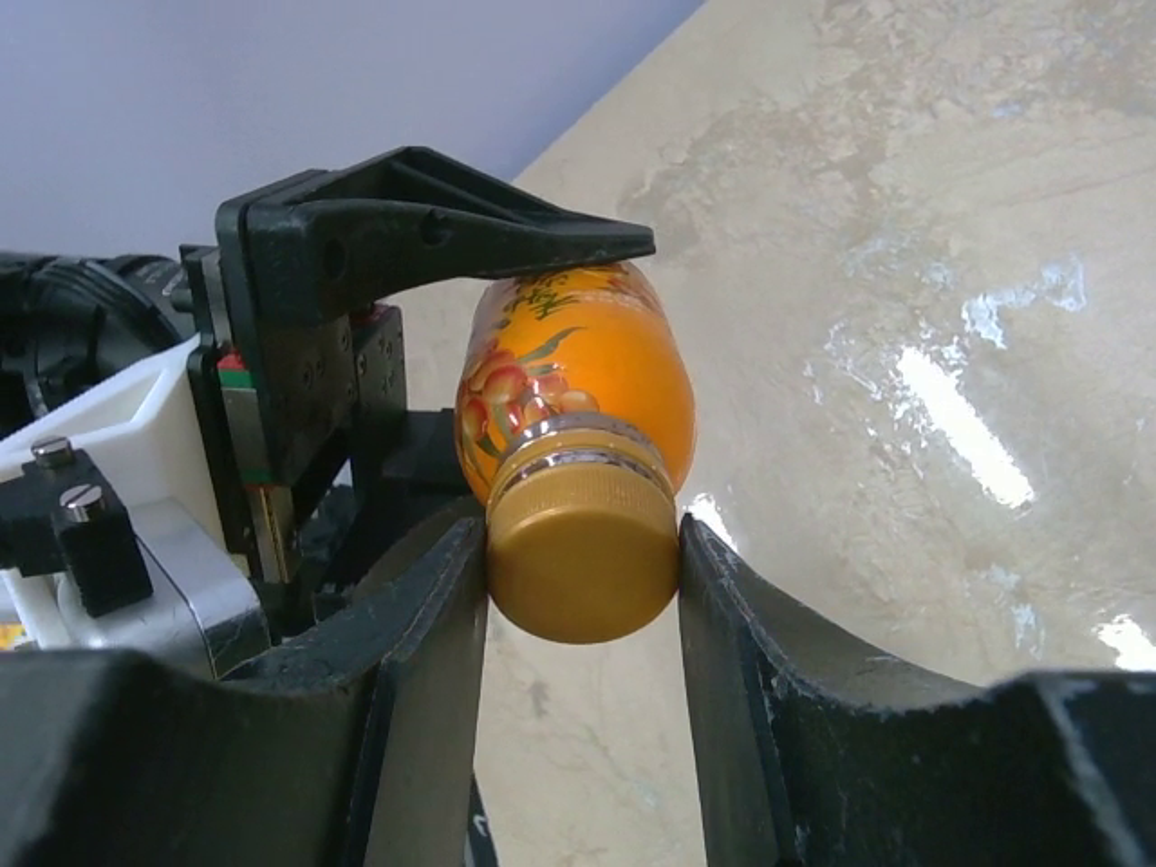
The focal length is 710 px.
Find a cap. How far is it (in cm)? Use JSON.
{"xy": [584, 524], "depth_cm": 13.2}
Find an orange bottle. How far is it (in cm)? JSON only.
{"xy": [575, 401], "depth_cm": 15.9}
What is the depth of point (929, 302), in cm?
39.3
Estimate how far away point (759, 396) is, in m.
0.436
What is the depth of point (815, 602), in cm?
38.6
